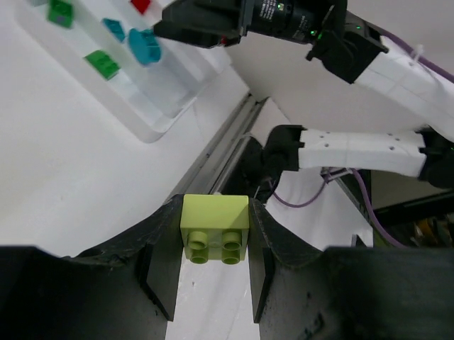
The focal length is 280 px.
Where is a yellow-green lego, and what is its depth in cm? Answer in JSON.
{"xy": [214, 228], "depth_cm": 12.6}
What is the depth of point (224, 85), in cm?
68.8
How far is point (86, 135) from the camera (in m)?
0.40
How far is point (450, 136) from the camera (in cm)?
40.5
